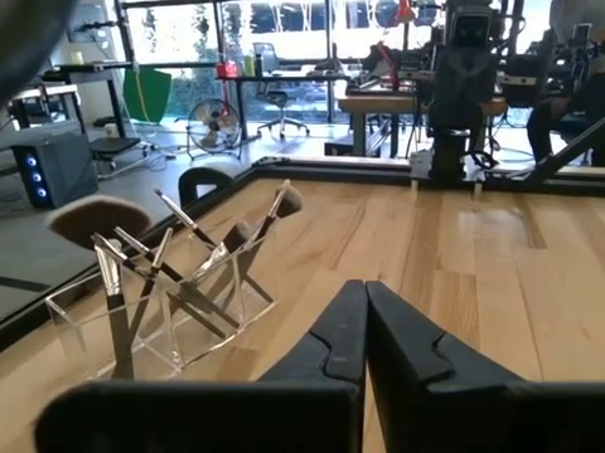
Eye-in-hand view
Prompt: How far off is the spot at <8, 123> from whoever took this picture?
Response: 350.1 centimetres.

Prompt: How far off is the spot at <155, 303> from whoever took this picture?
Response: 31.4 centimetres.

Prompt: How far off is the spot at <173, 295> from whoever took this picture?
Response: 32.6 centimetres.

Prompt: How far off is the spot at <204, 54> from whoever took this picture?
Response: 418.5 centimetres.

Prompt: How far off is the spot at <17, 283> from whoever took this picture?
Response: 213.5 centimetres.

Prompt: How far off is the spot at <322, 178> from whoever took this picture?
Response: 78.5 centimetres.

